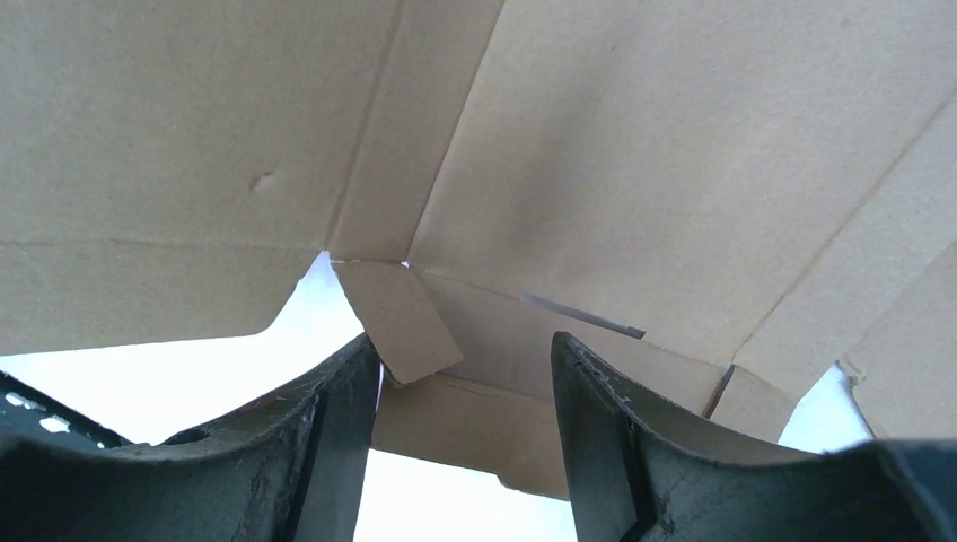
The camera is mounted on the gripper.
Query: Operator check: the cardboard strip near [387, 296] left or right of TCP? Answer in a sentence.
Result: From the hand's current position, the cardboard strip near [387, 296] is to the left.
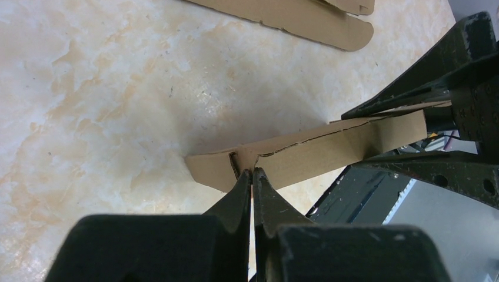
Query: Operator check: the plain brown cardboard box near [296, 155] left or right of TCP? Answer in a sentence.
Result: From the hand's current position, the plain brown cardboard box near [296, 155] is to the right.
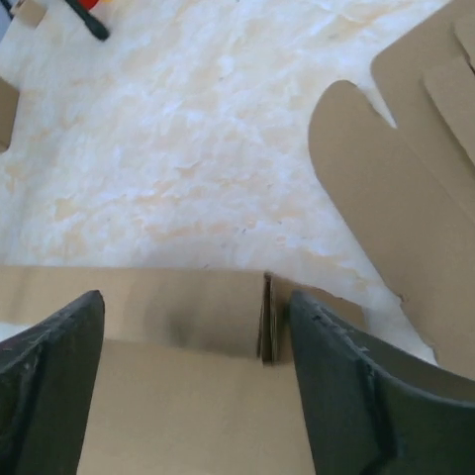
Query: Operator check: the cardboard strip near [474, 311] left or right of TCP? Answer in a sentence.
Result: From the hand's current position, the cardboard strip near [474, 311] is to the right.
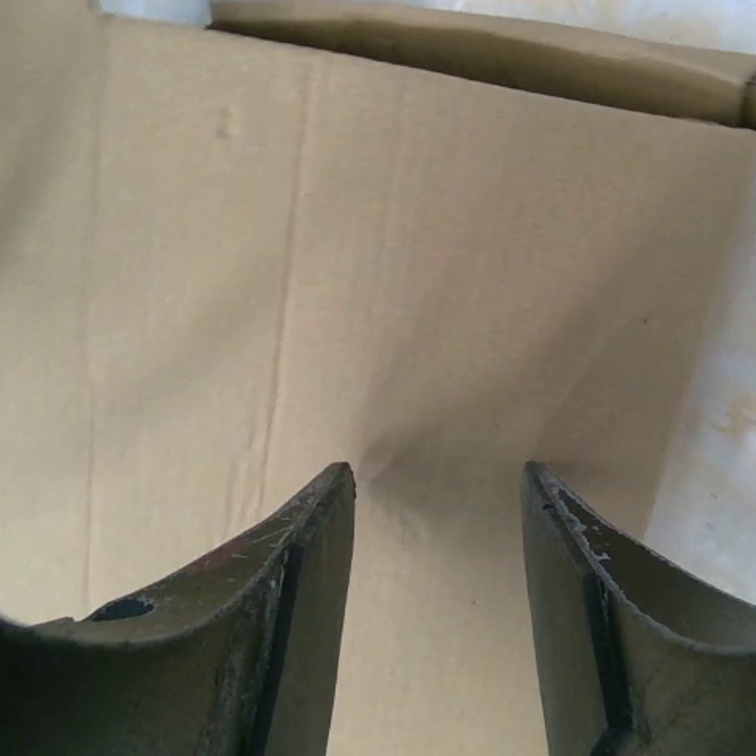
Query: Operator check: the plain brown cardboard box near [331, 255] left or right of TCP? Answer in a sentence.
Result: From the hand's current position, the plain brown cardboard box near [331, 255] is to the left.
